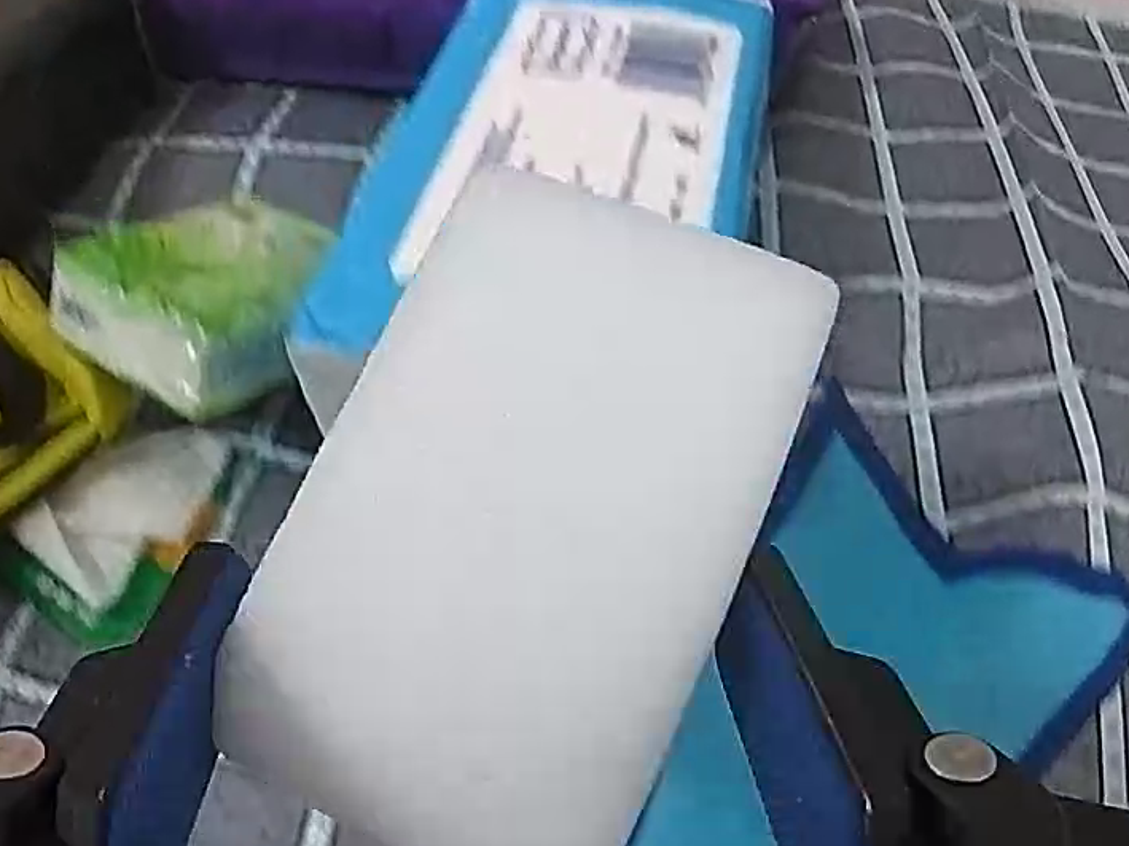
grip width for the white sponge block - 5 cm
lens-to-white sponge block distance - 10 cm
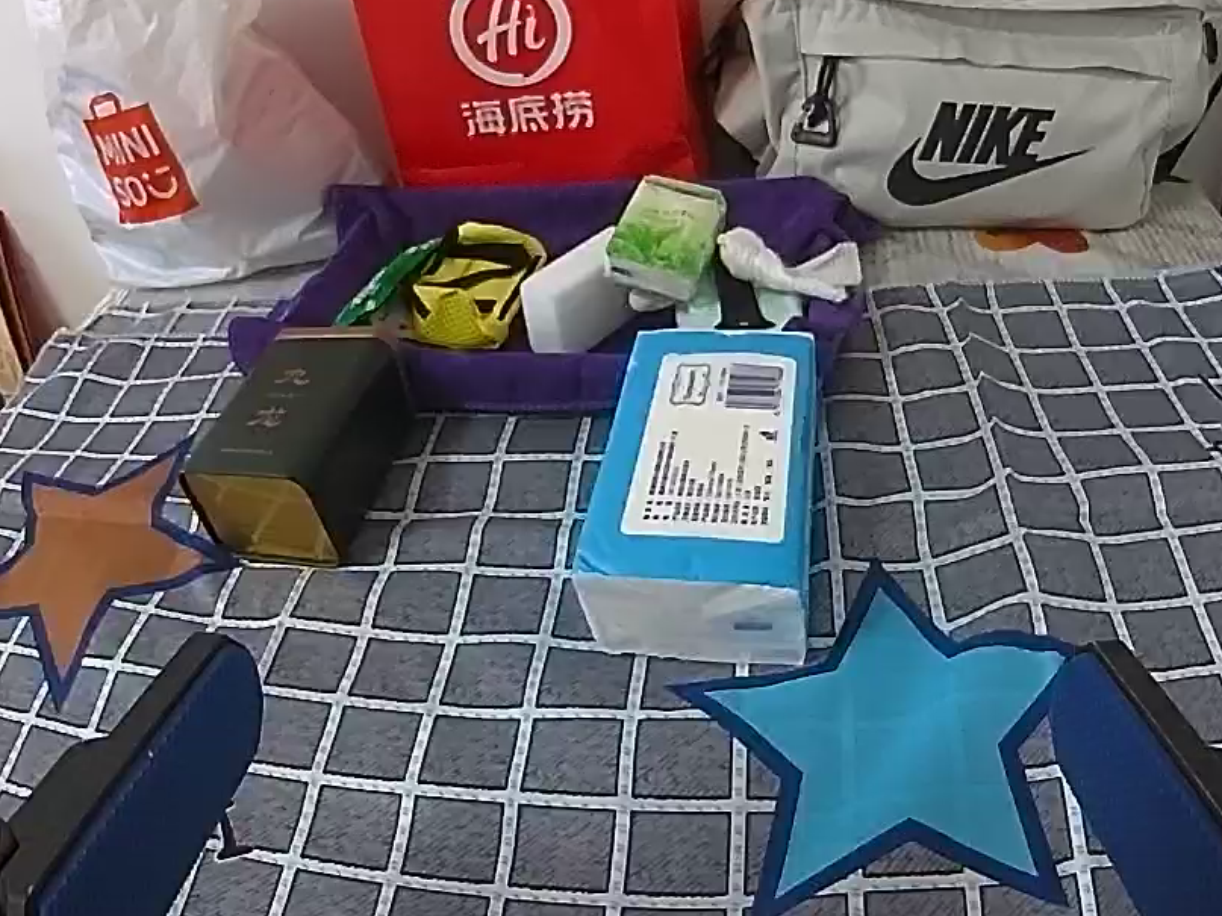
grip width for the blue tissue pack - 9 cm
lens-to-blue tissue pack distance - 36 cm
